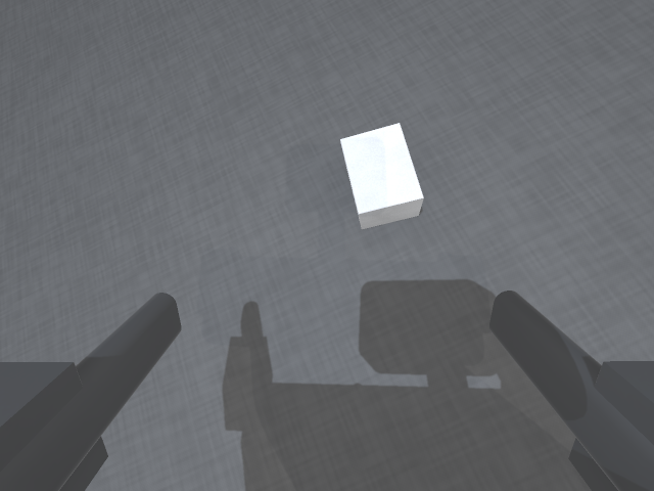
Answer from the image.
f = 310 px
Relative to the camera, the block near x=382, y=176 sits at a depth of 155 mm.
Measured in 3D, the distance from the spot at x=582, y=270 to the block near x=382, y=176 is 108 mm.
The depth of the spot at x=230, y=126 exceeds that of the spot at x=346, y=224 by 35 mm.
The estimated depth of the spot at x=97, y=315 from the camera is 190 mm.
The distance separating the spot at x=504, y=383 and the spot at x=510, y=178 is roughly 106 mm.
The distance from the spot at x=97, y=315 to the spot at x=230, y=126 is 148 mm.
